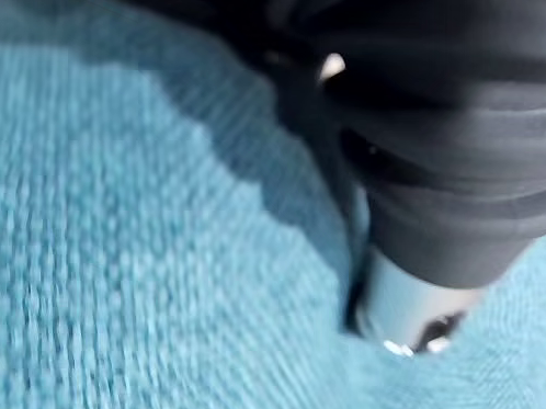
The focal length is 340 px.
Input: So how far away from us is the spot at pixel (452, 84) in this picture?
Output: 67 millimeters
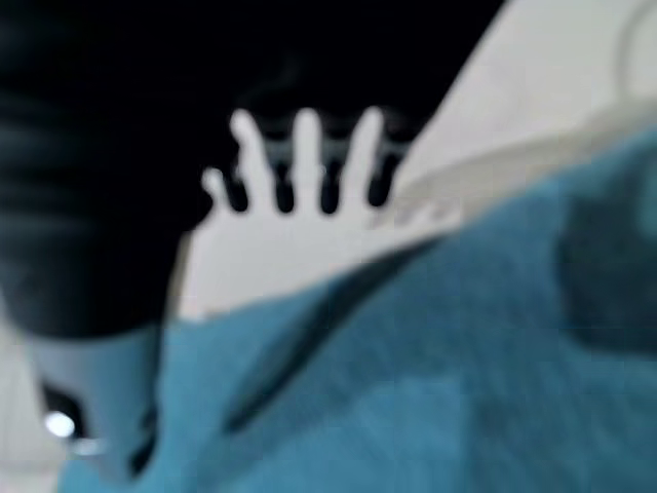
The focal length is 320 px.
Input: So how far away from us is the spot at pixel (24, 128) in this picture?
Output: 44 millimeters
